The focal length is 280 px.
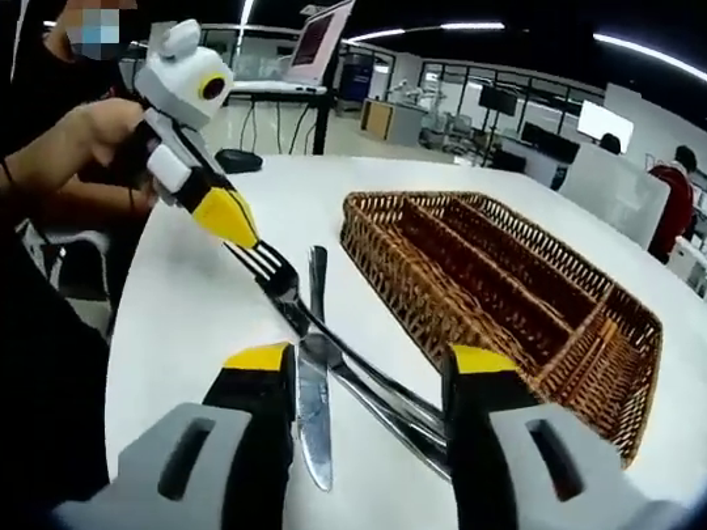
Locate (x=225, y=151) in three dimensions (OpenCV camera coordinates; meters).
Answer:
(-0.234, -0.199, 0.433)

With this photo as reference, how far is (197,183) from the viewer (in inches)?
6.21

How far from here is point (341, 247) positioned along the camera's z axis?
29.8cm

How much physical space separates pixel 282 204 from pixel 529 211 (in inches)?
21.05

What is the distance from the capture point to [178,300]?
0.630ft

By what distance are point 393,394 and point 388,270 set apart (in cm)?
10.3

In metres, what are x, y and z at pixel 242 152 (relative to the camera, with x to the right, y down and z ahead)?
(-0.206, -0.201, 0.451)

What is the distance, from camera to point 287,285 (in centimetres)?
19.3

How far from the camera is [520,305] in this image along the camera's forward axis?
0.20 m

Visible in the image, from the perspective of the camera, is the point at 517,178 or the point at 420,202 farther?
the point at 517,178

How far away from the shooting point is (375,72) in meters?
4.81

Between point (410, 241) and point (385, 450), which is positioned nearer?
point (385, 450)

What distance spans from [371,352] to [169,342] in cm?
14.5

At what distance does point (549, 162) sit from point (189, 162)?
417.3 cm

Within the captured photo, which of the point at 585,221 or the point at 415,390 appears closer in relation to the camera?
the point at 415,390

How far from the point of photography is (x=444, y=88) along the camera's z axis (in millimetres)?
4542

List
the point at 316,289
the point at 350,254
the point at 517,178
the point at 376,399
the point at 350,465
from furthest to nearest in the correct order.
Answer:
the point at 517,178 → the point at 350,254 → the point at 316,289 → the point at 376,399 → the point at 350,465

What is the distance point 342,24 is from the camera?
43.5 cm

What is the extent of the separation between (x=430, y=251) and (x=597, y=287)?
0.23 meters

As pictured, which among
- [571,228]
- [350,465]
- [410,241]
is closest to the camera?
[350,465]

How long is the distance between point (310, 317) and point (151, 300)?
0.14 m

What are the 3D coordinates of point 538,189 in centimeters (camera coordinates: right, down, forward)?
(64.1, -24.4, 77.7)

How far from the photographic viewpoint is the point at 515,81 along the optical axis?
3677mm
